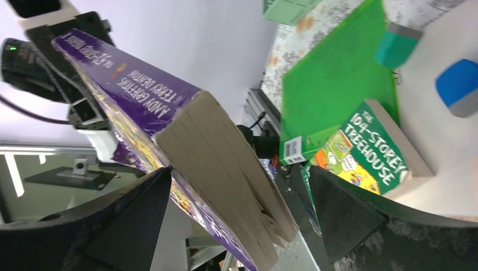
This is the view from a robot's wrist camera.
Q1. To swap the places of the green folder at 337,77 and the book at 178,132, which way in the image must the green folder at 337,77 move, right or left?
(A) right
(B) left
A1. (B) left

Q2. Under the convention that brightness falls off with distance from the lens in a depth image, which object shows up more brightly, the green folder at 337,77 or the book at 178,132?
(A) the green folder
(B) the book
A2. (B) the book

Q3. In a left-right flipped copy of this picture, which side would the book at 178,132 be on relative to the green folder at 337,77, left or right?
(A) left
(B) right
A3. (B) right

